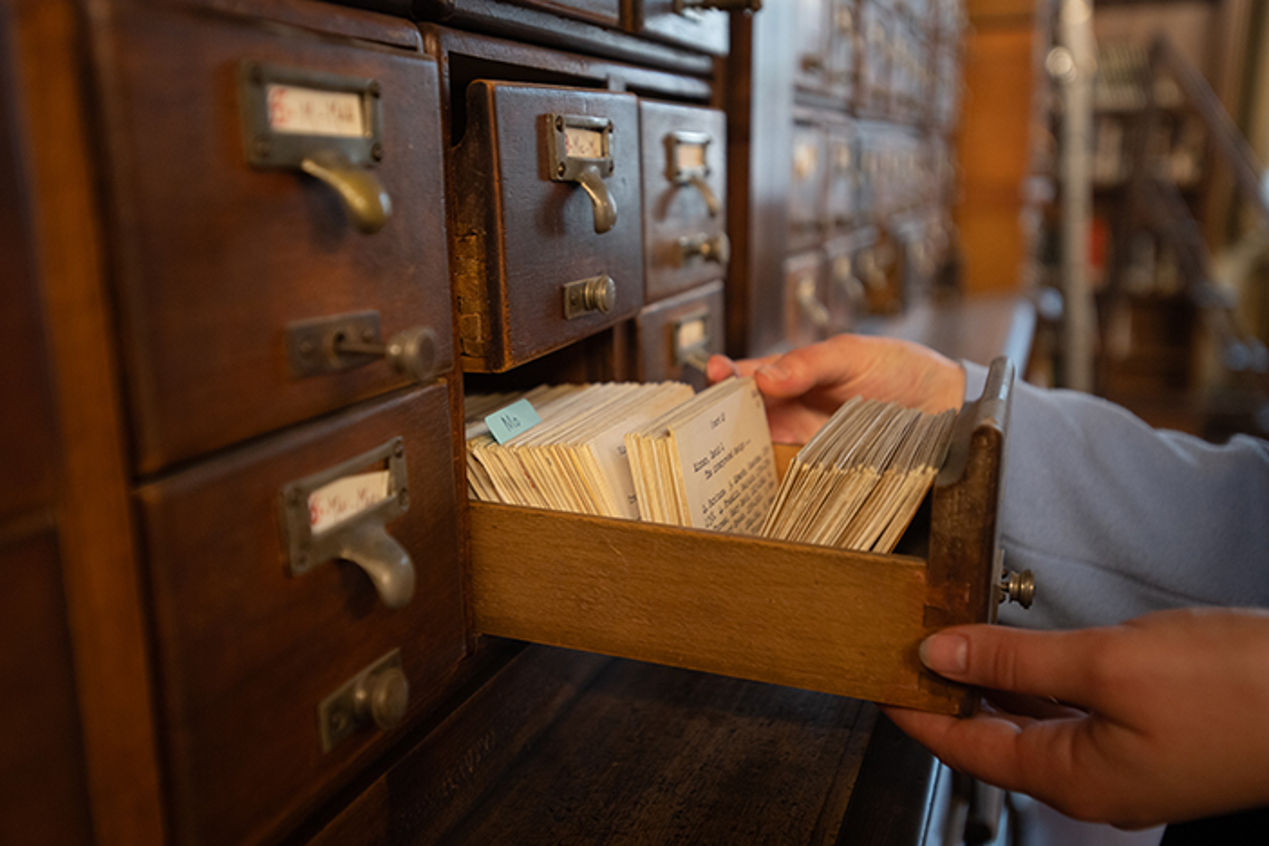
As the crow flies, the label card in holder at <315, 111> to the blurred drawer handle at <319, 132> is 1.0 centimetres.
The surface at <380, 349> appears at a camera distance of 62.9 centimetres.
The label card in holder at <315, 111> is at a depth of 58.9 centimetres.
